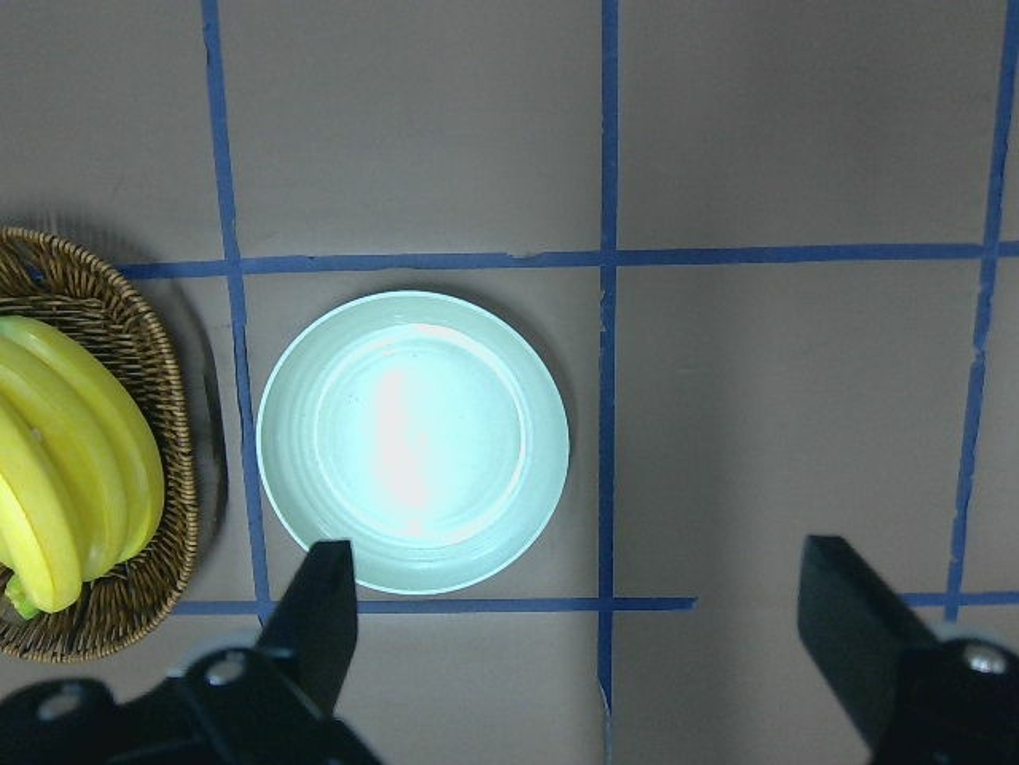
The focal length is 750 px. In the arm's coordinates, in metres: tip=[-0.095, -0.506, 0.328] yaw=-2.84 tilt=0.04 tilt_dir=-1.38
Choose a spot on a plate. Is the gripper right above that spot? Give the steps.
Plate: at (411, 437)
Going straight down, the gripper lands at: (549, 355)
Error right in the image ≈ -0.090 m
Error up in the image ≈ -0.051 m
Image right, in the arm's axes = (cos(yaw), sin(yaw)) = (cos(-2.84), sin(-2.84)) = (-0.955, -0.297)
Image up, in the arm's axes = (-sin(yaw), cos(yaw)) = (0.297, -0.955)
Move = error right · image right + error up · image up = -0.090 · (-0.955, -0.297) + (-0.051) · (0.297, -0.955) = (0.071, 0.075) m
Target = tip + move = (-0.095, -0.506) + (0.071, 0.075) = (-0.024, -0.431) m
Length of the move = √(0.071² + 0.075²) = 0.103 m
Lined up (within 0.02 m)? 0.103 ≥ 0.02, so no
